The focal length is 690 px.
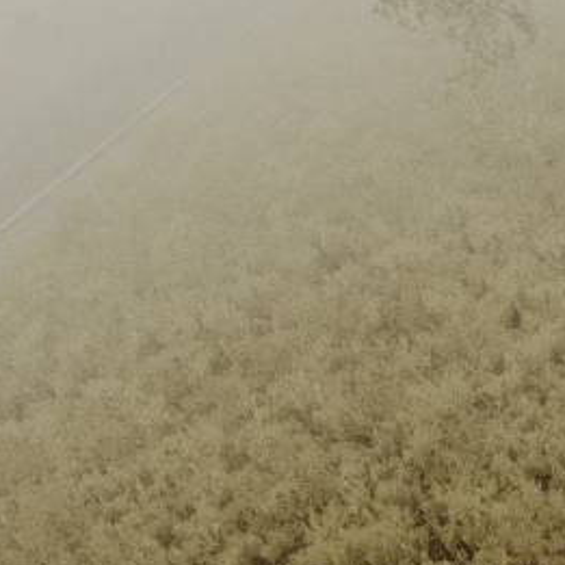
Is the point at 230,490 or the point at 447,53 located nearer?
the point at 230,490

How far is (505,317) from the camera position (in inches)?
316

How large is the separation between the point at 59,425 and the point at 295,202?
17.9 ft

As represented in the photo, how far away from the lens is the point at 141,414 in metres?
8.43

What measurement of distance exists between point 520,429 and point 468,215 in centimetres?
401

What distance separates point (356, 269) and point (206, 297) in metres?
2.26

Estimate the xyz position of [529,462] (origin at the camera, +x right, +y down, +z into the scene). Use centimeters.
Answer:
(233, 170, 620)

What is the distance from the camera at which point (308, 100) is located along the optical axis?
53.2ft

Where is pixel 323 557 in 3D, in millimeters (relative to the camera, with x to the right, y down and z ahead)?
(359, 2404, 5704)

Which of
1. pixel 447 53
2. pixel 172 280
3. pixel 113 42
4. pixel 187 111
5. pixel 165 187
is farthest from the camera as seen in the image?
pixel 113 42

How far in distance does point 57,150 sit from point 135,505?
14.3 m

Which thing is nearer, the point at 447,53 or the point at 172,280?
the point at 172,280

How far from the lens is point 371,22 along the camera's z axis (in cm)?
2012

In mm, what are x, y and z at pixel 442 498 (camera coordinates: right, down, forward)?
(1374, 1860, 5621)

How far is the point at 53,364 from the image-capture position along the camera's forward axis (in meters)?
10.6

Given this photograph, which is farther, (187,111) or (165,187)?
(187,111)

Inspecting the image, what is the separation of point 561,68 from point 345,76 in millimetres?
5529

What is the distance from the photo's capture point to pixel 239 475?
696 cm

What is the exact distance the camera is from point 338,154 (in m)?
14.0

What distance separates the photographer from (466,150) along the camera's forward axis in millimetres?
11695

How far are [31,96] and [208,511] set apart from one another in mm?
24426

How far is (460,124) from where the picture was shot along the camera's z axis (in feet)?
44.6

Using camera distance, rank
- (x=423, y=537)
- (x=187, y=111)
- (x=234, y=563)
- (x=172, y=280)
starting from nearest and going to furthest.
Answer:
(x=423, y=537), (x=234, y=563), (x=172, y=280), (x=187, y=111)
